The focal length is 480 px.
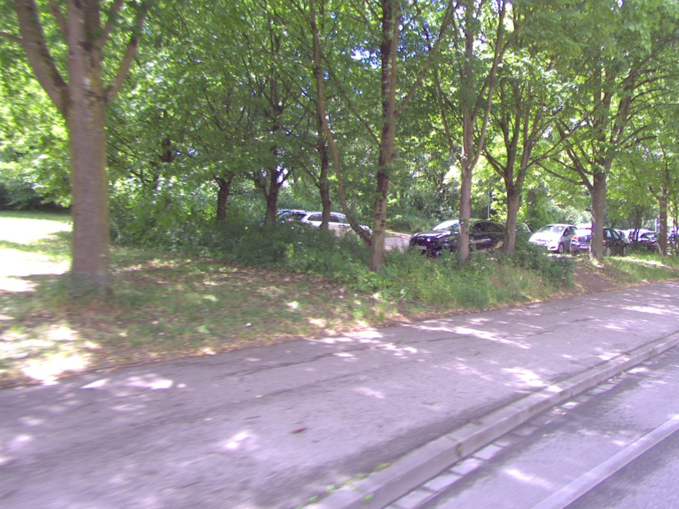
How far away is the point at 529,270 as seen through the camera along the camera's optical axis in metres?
11.4

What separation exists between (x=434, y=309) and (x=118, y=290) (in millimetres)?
4905

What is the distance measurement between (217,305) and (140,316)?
45.0 inches

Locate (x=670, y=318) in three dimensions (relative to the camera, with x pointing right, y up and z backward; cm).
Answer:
(608, -113, -866)

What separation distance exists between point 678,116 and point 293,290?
11.4 meters

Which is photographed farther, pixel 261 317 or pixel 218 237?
pixel 218 237

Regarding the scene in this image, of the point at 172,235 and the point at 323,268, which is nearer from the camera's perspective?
the point at 323,268

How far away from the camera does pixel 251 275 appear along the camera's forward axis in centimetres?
936

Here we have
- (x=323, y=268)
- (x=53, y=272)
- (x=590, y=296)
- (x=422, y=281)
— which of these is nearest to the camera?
(x=53, y=272)

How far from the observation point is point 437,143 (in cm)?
1700

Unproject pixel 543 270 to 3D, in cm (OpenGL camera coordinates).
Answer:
(520, -39, -1213)

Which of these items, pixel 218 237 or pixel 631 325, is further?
pixel 218 237

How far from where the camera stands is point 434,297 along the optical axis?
8.92 m

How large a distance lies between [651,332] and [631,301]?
3.42m

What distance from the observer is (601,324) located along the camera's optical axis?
7818 mm

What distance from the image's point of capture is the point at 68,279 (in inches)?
238

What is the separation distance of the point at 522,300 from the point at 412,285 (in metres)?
2.53

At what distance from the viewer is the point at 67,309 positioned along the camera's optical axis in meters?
5.88

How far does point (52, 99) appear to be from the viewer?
597cm

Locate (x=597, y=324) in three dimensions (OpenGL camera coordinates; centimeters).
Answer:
(424, -110, -778)

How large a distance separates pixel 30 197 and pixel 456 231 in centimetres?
2919

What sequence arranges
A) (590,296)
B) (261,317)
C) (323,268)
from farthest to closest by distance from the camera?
(590,296) → (323,268) → (261,317)

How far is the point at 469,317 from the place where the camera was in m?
7.92
